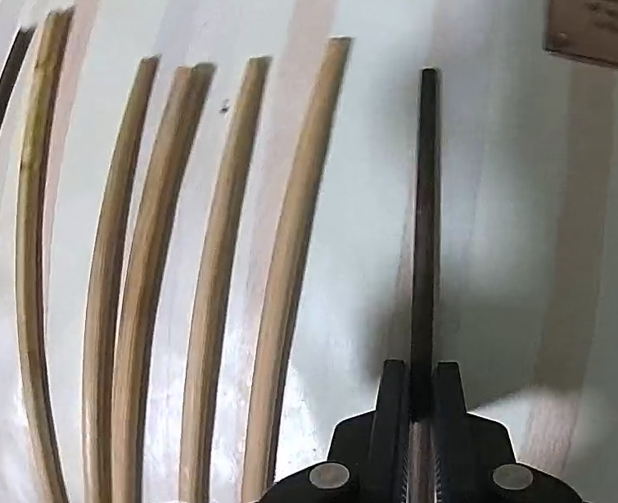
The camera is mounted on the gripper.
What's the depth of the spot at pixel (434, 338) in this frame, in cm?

12.2 cm

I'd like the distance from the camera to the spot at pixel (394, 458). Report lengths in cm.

8.3 cm

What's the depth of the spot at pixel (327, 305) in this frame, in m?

0.127 m

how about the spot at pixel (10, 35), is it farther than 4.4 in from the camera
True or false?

true

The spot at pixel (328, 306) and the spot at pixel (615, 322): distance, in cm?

7.5 cm

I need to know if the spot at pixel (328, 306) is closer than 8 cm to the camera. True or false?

false

